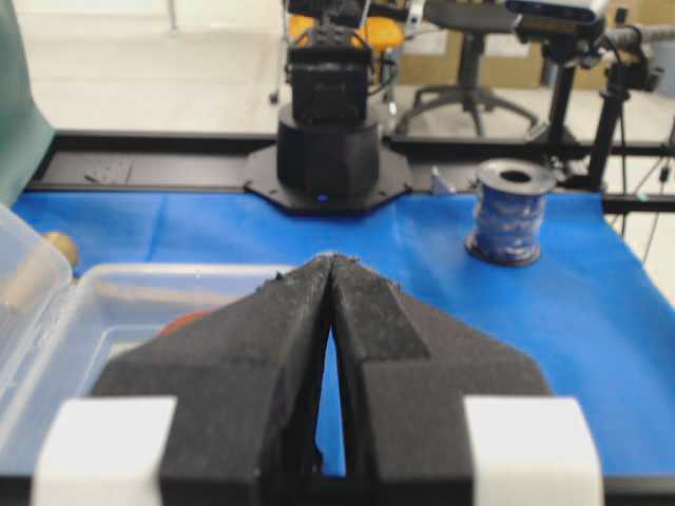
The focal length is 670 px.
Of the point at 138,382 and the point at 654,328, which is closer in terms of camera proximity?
the point at 138,382

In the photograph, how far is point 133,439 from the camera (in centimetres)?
7.6

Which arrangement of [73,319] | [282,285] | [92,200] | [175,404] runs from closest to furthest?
[175,404], [282,285], [73,319], [92,200]

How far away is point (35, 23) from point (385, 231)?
466.5 centimetres

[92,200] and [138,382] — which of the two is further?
[92,200]

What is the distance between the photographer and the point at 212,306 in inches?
17.98

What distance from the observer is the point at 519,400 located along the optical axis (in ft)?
0.269

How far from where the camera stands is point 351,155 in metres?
0.746

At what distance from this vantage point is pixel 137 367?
0.090 metres

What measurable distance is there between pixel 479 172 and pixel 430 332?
604mm

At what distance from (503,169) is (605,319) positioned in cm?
18.2

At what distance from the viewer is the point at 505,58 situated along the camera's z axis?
3.544m

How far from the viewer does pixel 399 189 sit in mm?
790

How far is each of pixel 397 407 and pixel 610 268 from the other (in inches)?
26.11

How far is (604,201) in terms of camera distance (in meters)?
0.799

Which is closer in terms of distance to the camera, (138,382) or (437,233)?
(138,382)

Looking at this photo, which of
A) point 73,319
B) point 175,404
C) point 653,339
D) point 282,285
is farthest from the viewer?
point 653,339

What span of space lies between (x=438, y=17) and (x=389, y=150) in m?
1.937

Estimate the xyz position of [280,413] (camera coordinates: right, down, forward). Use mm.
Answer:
(-6, 23, 92)

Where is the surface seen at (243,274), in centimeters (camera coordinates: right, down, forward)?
(-5.4, 1.7, 44.1)

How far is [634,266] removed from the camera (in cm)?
68.7

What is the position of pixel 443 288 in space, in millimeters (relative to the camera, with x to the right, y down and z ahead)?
(115, 39, 653)

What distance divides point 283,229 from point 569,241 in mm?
311
